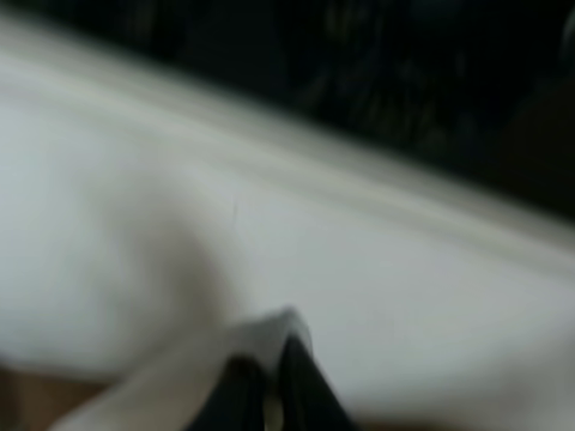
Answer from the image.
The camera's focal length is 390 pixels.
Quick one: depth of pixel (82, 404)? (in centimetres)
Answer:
44.1 cm
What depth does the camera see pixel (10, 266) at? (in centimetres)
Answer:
32.9 cm
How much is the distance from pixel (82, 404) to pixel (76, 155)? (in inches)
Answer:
12.9 in
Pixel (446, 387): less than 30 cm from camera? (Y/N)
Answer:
N
